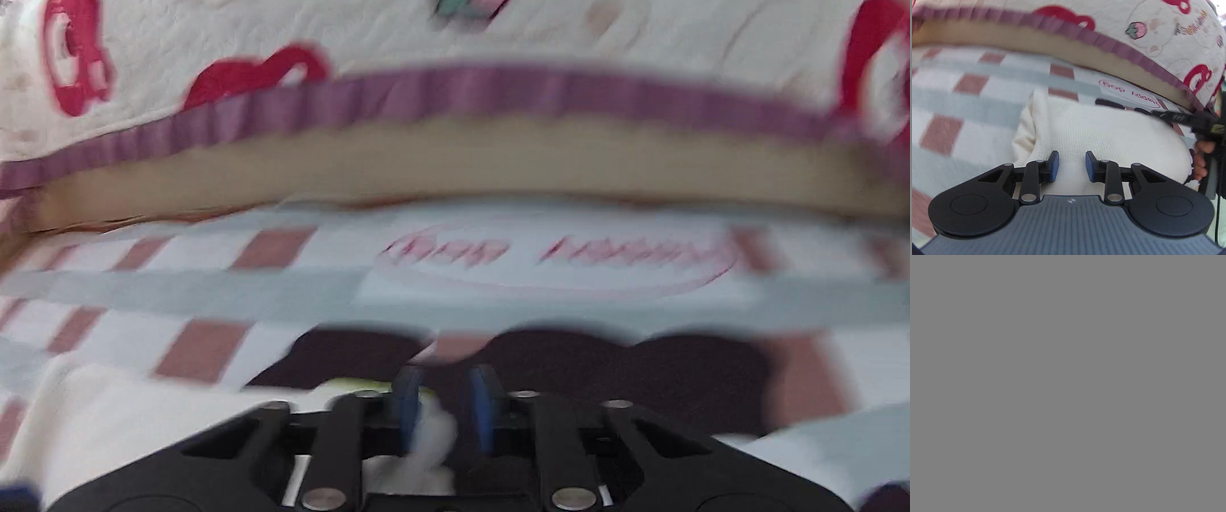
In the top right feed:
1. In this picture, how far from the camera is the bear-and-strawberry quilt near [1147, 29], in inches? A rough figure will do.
14 inches
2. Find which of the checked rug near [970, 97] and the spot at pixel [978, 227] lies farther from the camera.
The checked rug near [970, 97]
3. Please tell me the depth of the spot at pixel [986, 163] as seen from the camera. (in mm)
166 millimetres
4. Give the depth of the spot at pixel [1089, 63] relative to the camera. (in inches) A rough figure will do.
18 inches
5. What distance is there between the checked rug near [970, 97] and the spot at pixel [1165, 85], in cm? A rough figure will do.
69 centimetres
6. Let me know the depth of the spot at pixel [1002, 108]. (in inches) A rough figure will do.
9 inches
